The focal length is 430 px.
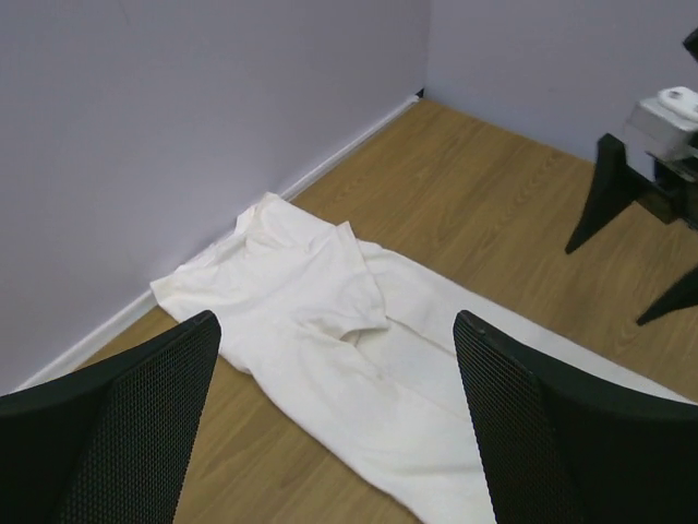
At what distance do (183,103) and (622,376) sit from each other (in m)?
0.612

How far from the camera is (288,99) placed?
0.641 metres

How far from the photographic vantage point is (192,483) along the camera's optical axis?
0.451 m

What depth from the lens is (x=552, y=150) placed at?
746mm

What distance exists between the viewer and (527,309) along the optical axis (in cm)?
55.4

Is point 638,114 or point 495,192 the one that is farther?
point 495,192

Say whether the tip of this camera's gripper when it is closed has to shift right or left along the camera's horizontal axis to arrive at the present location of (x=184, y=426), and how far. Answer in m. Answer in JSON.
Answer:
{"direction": "left", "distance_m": 0.041}

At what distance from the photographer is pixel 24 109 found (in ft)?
1.312

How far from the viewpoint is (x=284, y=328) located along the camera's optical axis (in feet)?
1.819

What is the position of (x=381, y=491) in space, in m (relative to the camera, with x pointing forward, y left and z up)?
(0.434, -0.030, -0.229)

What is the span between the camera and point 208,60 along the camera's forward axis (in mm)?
515

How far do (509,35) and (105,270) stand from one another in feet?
2.406

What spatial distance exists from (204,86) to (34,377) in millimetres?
431

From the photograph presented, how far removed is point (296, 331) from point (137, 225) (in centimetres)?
24.9

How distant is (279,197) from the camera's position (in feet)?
2.359

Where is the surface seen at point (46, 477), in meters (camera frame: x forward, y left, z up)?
(0.067, 0.048, -0.033)

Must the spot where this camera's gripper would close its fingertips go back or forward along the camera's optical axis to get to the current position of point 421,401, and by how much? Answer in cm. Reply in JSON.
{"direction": "forward", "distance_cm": 33.9}

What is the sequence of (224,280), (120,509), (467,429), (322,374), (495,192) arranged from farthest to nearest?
(495,192) → (224,280) → (322,374) → (467,429) → (120,509)

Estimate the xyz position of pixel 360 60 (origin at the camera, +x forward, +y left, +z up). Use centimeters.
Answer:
(71.7, -1.5, 34.9)

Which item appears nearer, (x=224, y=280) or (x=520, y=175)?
(x=224, y=280)

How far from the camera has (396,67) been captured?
802mm

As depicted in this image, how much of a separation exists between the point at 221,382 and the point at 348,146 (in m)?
0.475

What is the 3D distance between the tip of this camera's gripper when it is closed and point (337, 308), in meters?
0.419

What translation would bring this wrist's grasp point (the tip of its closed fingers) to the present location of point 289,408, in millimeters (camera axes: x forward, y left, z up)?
(341, 65, -144)

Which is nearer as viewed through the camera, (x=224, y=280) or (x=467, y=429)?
(x=467, y=429)

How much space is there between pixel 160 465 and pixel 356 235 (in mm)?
560

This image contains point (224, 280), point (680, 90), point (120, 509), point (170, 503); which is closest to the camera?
point (120, 509)
